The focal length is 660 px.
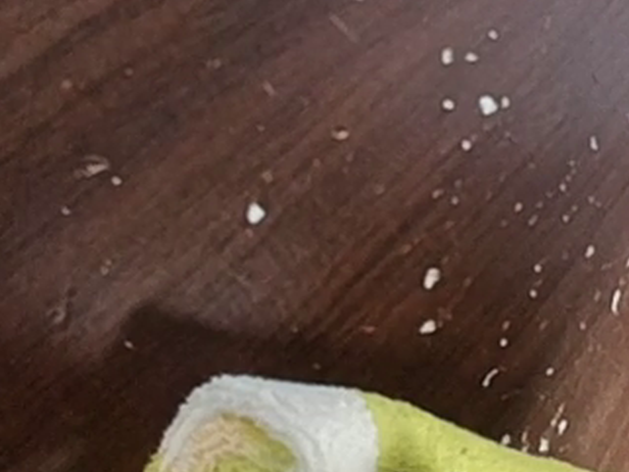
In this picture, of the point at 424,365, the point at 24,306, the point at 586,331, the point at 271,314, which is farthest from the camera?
the point at 586,331

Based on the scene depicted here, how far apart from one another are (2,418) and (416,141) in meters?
0.088

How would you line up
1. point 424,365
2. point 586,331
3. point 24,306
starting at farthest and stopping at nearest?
point 586,331 > point 424,365 > point 24,306

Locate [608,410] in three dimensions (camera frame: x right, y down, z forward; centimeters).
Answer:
(8.3, 5.3, 17.4)

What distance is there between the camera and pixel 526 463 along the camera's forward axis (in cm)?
10.7

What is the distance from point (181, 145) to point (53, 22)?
0.088 ft

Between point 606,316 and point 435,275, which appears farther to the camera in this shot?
point 606,316

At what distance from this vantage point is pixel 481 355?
140 mm

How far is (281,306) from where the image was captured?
0.111 metres

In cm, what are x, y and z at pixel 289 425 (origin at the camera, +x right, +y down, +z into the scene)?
(-0.4, 2.5, 8.4)

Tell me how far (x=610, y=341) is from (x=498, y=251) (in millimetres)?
59

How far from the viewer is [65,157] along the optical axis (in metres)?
0.089

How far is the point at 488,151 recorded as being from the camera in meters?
0.138

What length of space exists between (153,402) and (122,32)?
0.182ft

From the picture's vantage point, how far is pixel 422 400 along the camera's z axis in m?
0.131

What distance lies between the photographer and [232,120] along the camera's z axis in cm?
10.4

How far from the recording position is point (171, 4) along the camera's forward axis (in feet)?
0.315

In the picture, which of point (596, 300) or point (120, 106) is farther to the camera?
point (596, 300)

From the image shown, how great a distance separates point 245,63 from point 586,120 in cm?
10.1

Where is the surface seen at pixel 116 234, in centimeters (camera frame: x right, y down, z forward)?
(-2.9, 0.0, 9.4)

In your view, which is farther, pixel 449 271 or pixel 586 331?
pixel 586 331

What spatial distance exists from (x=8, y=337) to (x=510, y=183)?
10.7 cm

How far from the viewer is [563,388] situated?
0.160 meters
